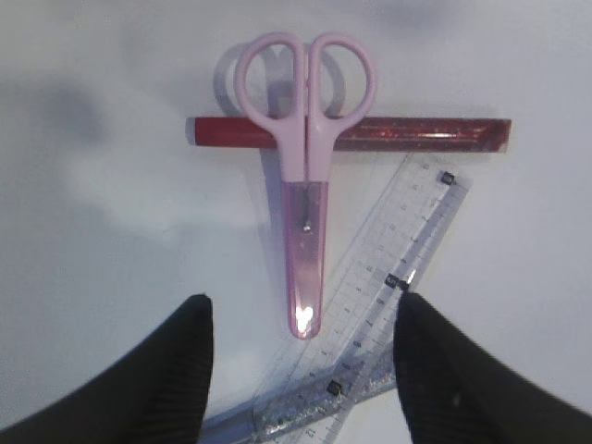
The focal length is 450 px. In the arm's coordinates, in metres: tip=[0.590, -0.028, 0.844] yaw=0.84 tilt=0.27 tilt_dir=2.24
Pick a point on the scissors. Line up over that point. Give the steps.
Scissors: at (305, 139)
Going straight down, the gripper lands at: (295, 266)
Gap right in the picture ≈ 0.003 m
Gap up in the picture ≈ 0.052 m
Picture right, in the arm's axes = (cos(yaw), sin(yaw)) = (cos(0.84), sin(0.84)) = (0.667, 0.745)
Picture up, in the arm's axes = (-sin(yaw), cos(yaw)) = (-0.745, 0.667)
Move = gap right × picture right + gap up × picture up = 0.003 × (0.667, 0.745) + 0.052 × (-0.745, 0.667) = (-0.037, 0.037) m
Goal = tip + move = (0.590, -0.028) + (-0.037, 0.037) = (0.553, 0.009) m
Length of the move = √((-0.037)² + 0.037²) = 0.052 m
Lined up before moving (within 0.02 m)? 0.052 ≥ 0.02, so no
